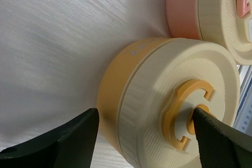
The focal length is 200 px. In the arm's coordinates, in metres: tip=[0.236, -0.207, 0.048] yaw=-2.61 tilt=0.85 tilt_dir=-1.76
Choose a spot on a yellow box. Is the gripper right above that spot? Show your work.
Yellow box: at (155, 118)
Going straight down, the gripper lands at: (143, 113)
Gap right in the picture: about -0.006 m, ignoring height (the point only appears right of the landing spot because of the viewpoint)
Gap up in the picture: about 0.006 m, ignoring height (the point only appears below the landing spot because of the viewpoint)
Picture right, in the arm's axes = (cos(yaw), sin(yaw)) = (cos(-2.61), sin(-2.61)) = (-0.862, -0.507)
Picture up, in the arm's axes = (-sin(yaw), cos(yaw)) = (0.507, -0.862)
Move = gap right * picture right + gap up * picture up = -0.006 * (-0.862, -0.507) + 0.006 * (0.507, -0.862) = (0.008, -0.002) m
Goal = tip + move = (0.236, -0.207) + (0.008, -0.002) = (0.244, -0.209) m
Distance to move = sqrt(0.008^2 + (-0.002)^2) = 0.008 m
Lined up (within 0.02 m)? 0.008 < 0.02, so yes
